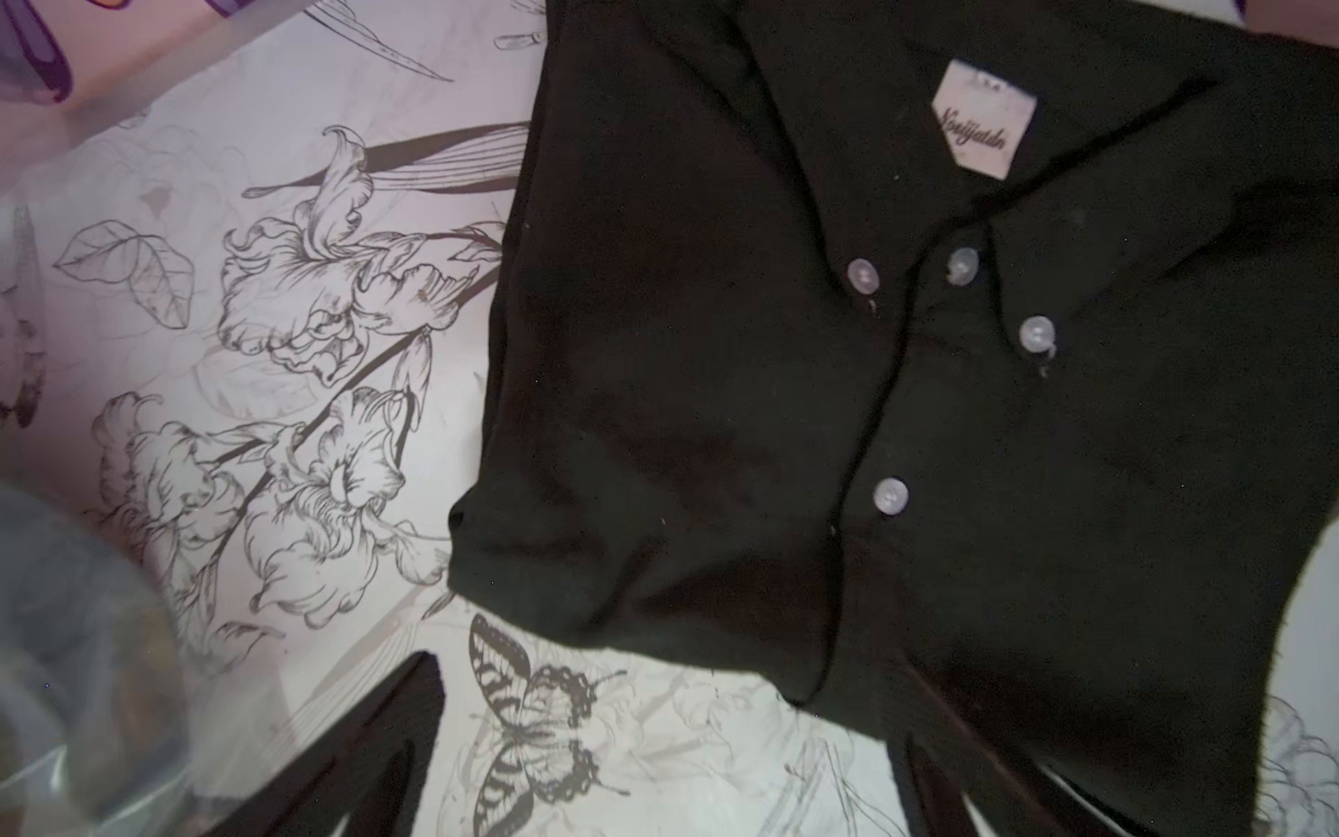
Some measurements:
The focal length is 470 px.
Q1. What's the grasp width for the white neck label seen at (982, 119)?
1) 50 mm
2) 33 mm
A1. 2

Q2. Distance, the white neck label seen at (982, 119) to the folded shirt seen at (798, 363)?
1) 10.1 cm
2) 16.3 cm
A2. 1

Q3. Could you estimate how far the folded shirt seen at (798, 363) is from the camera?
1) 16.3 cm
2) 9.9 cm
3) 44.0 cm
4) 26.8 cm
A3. 1

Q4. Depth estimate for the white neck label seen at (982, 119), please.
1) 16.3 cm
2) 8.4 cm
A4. 1

